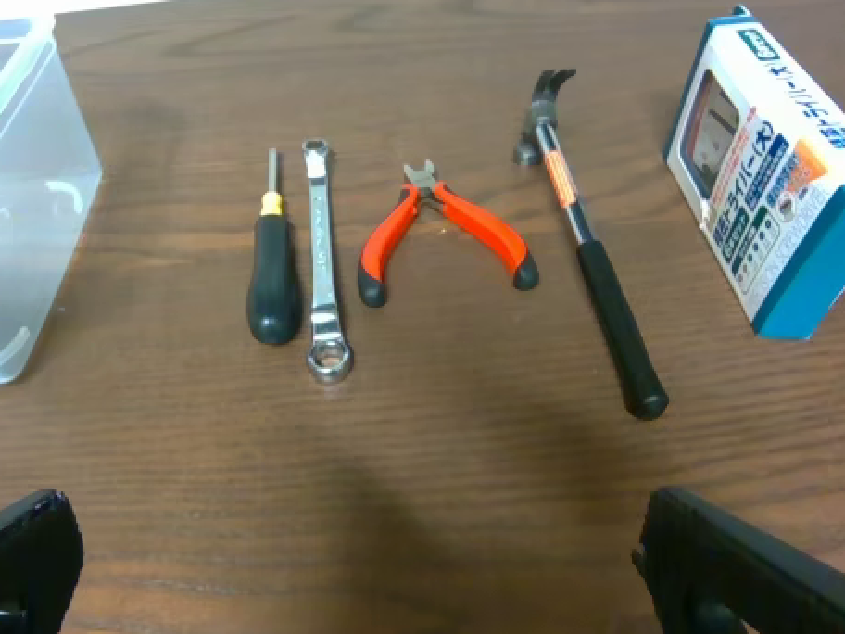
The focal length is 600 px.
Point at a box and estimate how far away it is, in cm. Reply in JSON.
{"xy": [795, 193], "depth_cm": 22.1}
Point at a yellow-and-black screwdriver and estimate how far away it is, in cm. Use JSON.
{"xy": [273, 295], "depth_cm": 27.1}
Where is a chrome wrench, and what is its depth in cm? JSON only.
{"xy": [330, 356], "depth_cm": 26.3}
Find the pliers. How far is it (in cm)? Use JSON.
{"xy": [425, 190], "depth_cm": 32.1}
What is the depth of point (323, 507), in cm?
22.3
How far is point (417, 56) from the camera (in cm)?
43.3
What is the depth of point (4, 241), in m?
0.258
